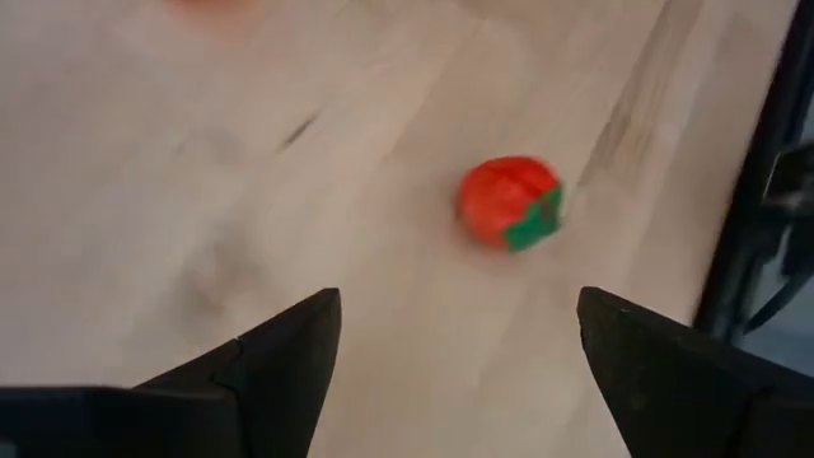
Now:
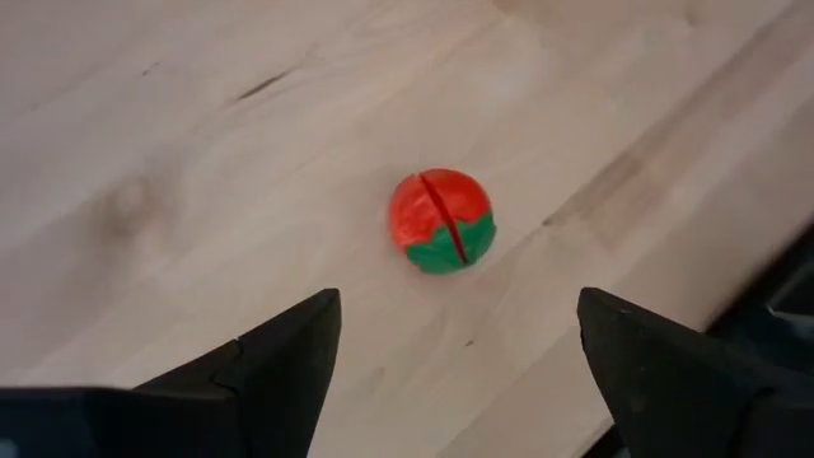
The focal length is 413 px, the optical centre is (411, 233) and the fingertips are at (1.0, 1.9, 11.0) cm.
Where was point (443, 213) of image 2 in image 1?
[527, 189]
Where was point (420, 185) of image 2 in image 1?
[490, 172]
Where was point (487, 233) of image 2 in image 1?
[563, 197]
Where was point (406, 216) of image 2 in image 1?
[491, 201]
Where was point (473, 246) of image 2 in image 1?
[557, 211]
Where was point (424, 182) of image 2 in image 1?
[492, 170]
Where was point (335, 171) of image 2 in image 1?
[393, 187]
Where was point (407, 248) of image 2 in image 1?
[503, 231]
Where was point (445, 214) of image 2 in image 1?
[530, 189]
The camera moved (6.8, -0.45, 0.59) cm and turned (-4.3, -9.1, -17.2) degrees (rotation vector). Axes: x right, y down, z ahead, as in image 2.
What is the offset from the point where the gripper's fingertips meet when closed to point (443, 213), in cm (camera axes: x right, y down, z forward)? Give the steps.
Same point in image 1: (527, 189)
Lens distortion: small
With the camera's turn undone = (527, 189) rotated by (4.3, 9.1, 17.2) degrees = (615, 203)
Shift in x = 615 - 443 = 172 px
Pixels from centre = 615 - 411 = 204 px
Depth = (focal length × move right - pixels from centre × move ahead) / shift = (413 × 6.8 - 204 × 0.59) / 172 = (2808.4 - 120.36) / 172 = 2688.04 / 172 = 15.6 cm
Right of the camera = (x - centre x) × depth / focal length = (443 - 411) × 15.6 / 413 = 1.2 cm
Down from the camera = (y - centre y) × depth / focal length = (213 - 233) × 15.6 / 413 = -0.8 cm
Offset = (right, down, depth) - fingertips = (1.2, -0.8, 15.6) - (1.0, 1.9, 11.0) = (0.2, -2.7, 4.6) cm
Between the fingers? no
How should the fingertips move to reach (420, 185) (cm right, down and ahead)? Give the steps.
Same point in image 1: (490, 172)
Lens distortion: small
With the camera's turn undone = (490, 172) rotated by (4.3, 9.1, 17.2) degrees = (582, 175)
Shift in x = 582 - 420 = 162 px
Pixels from centre = 582 - 411 = 171 px
Depth = (focal length × move right - pixels from centre × move ahead) / shift = (413 × 6.8 - 171 × 0.59) / 162 = (2808.4 - 100.89) / 162 = 2707.51 / 162 = 16.7 cm
Right of the camera = (x - centre x) × depth / focal length = (420 - 411) × 16.7 / 413 = 0.4 cm
Down from the camera = (y - centre y) × depth / focal length = (185 - 233) × 16.7 / 413 = -1.9 cm
Offset = (right, down, depth) - fingertips = (0.4, -1.9, 16.7) - (1.0, 1.9, 11.0) = (-0.6, -3.8, 5.7) cm
Between the fingers? no
